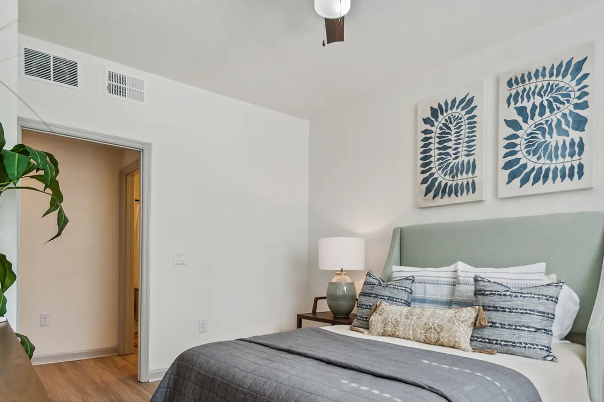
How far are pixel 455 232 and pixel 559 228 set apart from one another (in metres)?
0.73

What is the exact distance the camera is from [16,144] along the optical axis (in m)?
2.31

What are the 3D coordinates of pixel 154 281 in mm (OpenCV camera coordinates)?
(-1212, 675, 3802)

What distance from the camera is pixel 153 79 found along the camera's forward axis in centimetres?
395

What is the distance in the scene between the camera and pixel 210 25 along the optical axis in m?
3.08

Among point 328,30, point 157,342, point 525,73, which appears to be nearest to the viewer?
point 328,30

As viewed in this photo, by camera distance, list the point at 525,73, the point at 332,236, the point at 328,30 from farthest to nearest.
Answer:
the point at 332,236, the point at 525,73, the point at 328,30

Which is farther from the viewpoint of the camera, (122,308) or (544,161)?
(122,308)

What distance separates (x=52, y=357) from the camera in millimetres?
4437

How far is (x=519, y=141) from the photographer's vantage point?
2.98 m

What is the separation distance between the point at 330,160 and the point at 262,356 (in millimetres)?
2821

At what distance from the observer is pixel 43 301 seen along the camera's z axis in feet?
14.7

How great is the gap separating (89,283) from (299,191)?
2.35m

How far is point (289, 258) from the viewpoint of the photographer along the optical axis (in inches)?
185

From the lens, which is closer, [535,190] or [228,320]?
[535,190]

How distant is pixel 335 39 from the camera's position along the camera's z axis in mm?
2545

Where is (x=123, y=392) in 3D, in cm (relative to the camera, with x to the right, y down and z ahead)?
(-134, 145, 344)

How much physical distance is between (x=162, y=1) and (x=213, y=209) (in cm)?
185

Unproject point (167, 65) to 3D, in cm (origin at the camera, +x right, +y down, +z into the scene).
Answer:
(-105, -107, 373)

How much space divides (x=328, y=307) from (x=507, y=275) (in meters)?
1.83

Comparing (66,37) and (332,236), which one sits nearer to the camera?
(66,37)

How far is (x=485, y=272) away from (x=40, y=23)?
3.30 metres

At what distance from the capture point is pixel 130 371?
4078 millimetres
